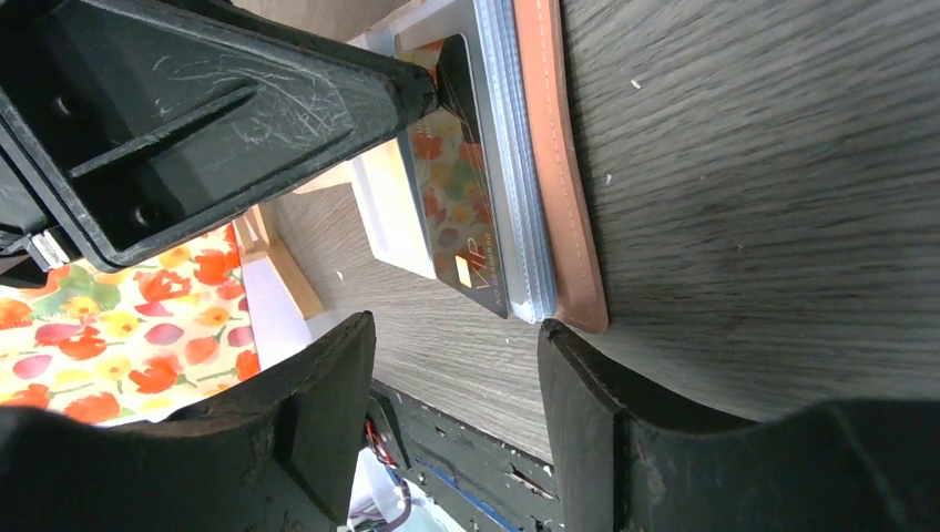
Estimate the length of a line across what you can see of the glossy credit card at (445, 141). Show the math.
True size ≈ 8.1 cm
Edges: (429, 43), (471, 298)
Apparent size = √((471 − 429)² + (298 − 43)²) = 258 px
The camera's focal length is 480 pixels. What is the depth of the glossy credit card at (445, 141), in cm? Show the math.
Distance from the camera = focal length × true size / apparent size = 480 × 8.1 / 258 = 15.1 cm
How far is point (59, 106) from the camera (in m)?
0.112
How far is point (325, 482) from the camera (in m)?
0.097
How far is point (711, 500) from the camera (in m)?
0.053
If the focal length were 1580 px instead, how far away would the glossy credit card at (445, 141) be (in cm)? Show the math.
Distance from the camera = focal length × true size / apparent size = 1580 × 8.1 / 258 = 49.6 cm
